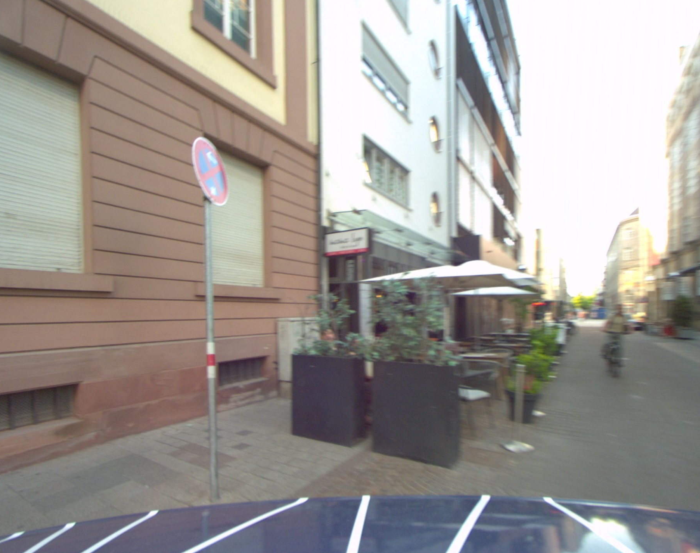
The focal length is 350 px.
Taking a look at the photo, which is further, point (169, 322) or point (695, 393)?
point (695, 393)

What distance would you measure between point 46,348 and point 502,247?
24486 millimetres

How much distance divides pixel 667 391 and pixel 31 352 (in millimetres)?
10583

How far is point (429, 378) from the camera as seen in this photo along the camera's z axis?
3.37 meters

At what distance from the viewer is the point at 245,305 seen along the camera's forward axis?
5720mm

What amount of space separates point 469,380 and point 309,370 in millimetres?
2855

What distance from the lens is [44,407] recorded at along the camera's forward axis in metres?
3.71

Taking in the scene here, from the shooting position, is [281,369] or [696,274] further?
[696,274]

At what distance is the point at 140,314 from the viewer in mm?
4461

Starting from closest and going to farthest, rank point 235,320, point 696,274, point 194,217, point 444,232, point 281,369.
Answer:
point 194,217 < point 235,320 < point 281,369 < point 444,232 < point 696,274

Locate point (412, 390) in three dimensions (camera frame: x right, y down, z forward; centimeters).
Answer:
(61, 111, 330)

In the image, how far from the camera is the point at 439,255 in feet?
44.3

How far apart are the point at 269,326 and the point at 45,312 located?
3.00 m

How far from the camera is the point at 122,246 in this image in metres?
4.39

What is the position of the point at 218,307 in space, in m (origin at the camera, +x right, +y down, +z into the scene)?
(-1.96, 0.48, 5.37)

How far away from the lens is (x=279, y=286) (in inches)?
252

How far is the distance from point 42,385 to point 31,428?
52 cm

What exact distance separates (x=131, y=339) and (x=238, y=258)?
209 cm

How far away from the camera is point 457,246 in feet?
47.8

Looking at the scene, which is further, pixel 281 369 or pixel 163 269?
pixel 281 369

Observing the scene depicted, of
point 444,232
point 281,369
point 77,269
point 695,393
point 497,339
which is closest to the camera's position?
point 77,269

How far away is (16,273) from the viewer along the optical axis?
375cm

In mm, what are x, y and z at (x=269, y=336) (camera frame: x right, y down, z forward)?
(-1390, 1048, 6137)
